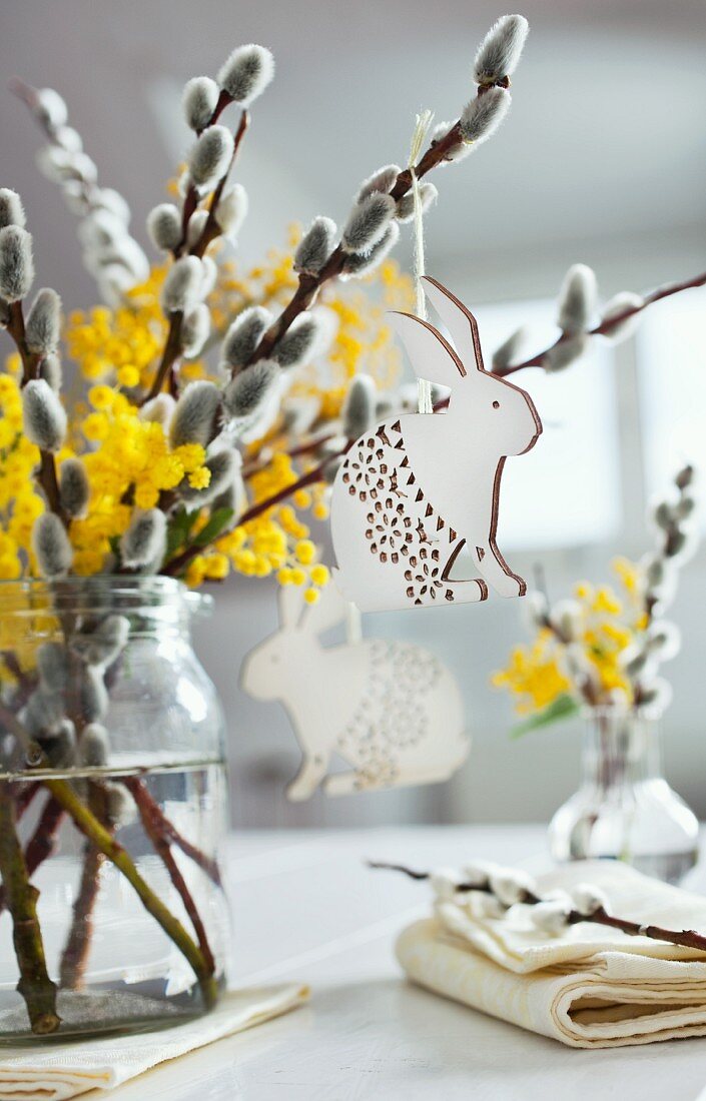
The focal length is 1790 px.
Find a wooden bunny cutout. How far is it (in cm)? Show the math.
Pixel: (433, 475)
Endpoints: (397, 608), (473, 317)
Apparent size = √((473 − 397)² + (608 − 317)²) = 301 px
Actual size ≈ 8.8 cm
Distance from the camera = focal length × actual size ÷ apparent size = 1790 × 8.8 ÷ 301 = 52.3 cm
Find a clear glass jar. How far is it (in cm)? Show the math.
Pixel: (625, 801)
Endpoints: (600, 708), (647, 873)
Apparent size = √((647 − 600)² + (873 − 708)²) = 172 px
Actual size ≈ 7.4 cm
Distance from the camera = focal length × actual size ÷ apparent size = 1790 × 7.4 ÷ 172 = 77.0 cm
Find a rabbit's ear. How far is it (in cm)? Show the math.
Pixel: (456, 321)
Endpoints: (429, 275), (484, 369)
Apparent size = √((484 − 429)² + (369 − 275)²) = 109 px
Actual size ≈ 3.2 cm
Distance from the camera = focal length × actual size ÷ apparent size = 1790 × 3.2 ÷ 109 = 52.6 cm
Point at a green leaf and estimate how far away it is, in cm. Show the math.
Pixel: (547, 716)
Endpoints: (510, 735), (575, 701)
Apparent size = √((575 − 510)² + (735 − 701)²) = 73 px
Actual size ≈ 3.5 cm
Distance from the camera = focal length × actual size ÷ apparent size = 1790 × 3.5 ÷ 73 = 85.8 cm
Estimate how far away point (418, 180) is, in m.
0.536
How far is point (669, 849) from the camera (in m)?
0.752
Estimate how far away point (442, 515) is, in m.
0.525
